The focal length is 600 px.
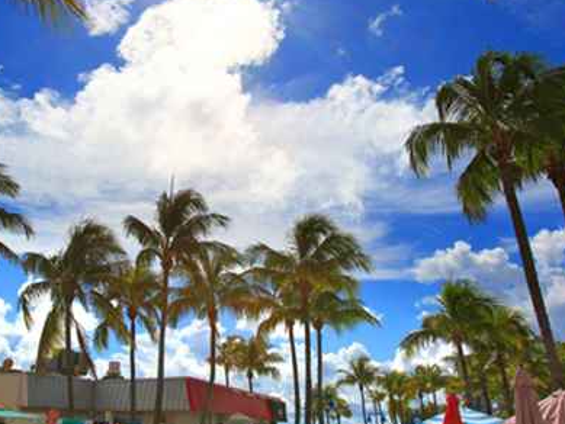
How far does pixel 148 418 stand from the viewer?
29485 mm

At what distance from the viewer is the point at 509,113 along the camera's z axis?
51.7 ft

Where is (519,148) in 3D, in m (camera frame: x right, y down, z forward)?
(6.20, -1.70, 16.31)

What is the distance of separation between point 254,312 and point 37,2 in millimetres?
27846

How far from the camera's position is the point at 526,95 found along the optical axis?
1593cm

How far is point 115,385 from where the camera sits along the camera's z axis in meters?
28.9

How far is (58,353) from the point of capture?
31.9 m

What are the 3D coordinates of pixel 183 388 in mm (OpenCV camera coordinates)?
(-4610, 8077, 27637)

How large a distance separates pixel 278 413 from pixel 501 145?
3205 cm

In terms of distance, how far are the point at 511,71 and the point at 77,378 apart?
23940 millimetres

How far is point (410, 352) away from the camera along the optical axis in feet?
137

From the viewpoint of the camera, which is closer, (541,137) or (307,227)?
(541,137)

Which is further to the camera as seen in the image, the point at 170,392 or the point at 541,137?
the point at 170,392

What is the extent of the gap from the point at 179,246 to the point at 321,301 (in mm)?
11366

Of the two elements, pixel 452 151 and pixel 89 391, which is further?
pixel 89 391

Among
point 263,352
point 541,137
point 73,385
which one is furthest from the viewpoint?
point 263,352

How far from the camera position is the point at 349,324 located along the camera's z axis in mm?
36082

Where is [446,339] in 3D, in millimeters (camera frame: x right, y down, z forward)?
(10105, 7857, 38928)

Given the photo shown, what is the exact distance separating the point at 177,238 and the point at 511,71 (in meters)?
15.1

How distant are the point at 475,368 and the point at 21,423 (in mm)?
46934

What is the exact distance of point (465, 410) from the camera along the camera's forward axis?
25.0 m

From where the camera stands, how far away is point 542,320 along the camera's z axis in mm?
15991

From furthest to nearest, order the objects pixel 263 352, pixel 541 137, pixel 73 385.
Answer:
pixel 263 352 > pixel 73 385 > pixel 541 137
